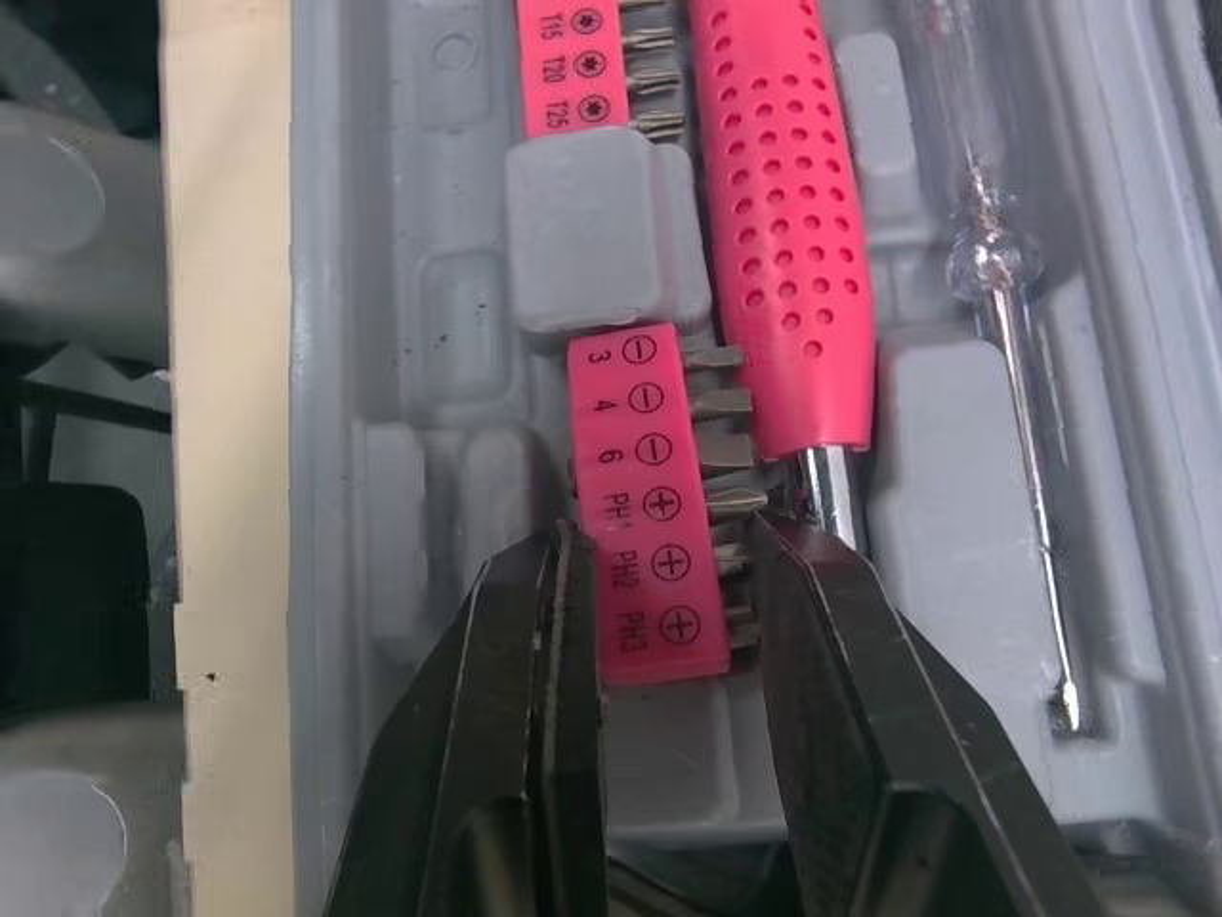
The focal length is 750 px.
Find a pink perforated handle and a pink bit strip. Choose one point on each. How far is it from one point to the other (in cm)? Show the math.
Pink perforated handle: at (781, 249), depth ≈ 10.3 cm
Pink bit strip: at (638, 461), depth ≈ 9.7 cm
Gap across the image ≈ 3.5 cm
Depth gap = 10.3 - 9.7 = 0.6 cm
Total distance = √(gap across the image² + depth gap²) = √(3.5² + 0.6²) = 3.6 cm
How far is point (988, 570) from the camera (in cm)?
9.6
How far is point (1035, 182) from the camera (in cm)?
10.6
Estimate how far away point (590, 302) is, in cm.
10.5
